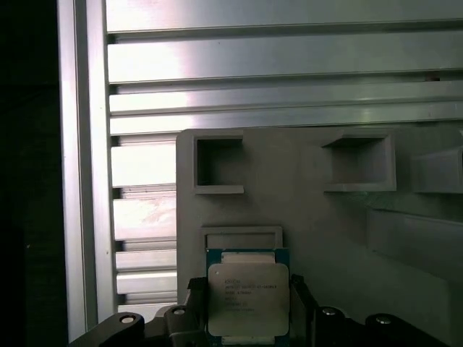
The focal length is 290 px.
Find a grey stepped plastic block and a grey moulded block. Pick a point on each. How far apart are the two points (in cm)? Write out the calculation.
Grey stepped plastic block: at (427, 243), depth ≈ 15.3 cm
Grey moulded block: at (360, 155), depth ≈ 20.9 cm
Gap across the image ≈ 5.3 cm
Depth gap = 20.9 - 15.3 = 5.6 cm
Distance = sqrt(gap across the image^2 + depth gap^2) = sqrt(5.3^2 + 5.6^2) = 7.7 cm
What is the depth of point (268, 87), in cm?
22.2
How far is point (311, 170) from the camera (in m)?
0.213
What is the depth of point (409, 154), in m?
0.216
